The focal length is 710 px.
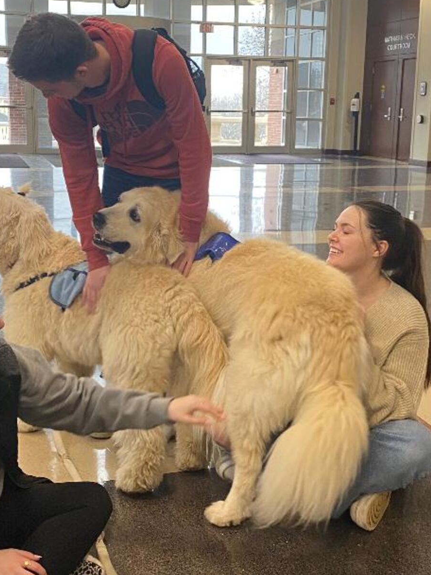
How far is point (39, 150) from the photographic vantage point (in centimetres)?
1888

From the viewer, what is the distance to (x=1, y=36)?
59.1ft

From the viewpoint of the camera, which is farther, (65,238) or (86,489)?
(65,238)

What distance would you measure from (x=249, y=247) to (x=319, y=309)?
0.47m

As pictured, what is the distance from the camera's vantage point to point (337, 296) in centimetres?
225

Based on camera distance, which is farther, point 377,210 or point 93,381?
point 377,210

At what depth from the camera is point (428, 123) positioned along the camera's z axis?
1618 cm

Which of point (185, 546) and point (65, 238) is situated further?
point (65, 238)

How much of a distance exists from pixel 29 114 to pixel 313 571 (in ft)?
59.2

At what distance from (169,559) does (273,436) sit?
0.49 meters

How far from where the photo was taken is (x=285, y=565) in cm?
220

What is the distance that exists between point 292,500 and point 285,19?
1963cm

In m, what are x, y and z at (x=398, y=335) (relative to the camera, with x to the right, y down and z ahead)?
(0.63, 0.16, 2.45)

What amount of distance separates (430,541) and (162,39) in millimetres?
2006

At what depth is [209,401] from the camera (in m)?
2.14

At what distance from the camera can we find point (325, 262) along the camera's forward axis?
2.51m

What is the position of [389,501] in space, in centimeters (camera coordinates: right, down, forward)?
(61, 75, 254)

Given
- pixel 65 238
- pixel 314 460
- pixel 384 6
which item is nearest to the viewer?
pixel 314 460

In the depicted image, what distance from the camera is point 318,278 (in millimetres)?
2299

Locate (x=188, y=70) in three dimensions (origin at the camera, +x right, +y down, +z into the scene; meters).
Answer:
(-0.10, -0.83, 2.67)

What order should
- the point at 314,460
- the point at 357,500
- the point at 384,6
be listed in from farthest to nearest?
the point at 384,6, the point at 357,500, the point at 314,460

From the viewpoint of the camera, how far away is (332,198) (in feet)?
34.0

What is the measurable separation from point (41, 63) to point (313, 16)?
750 inches
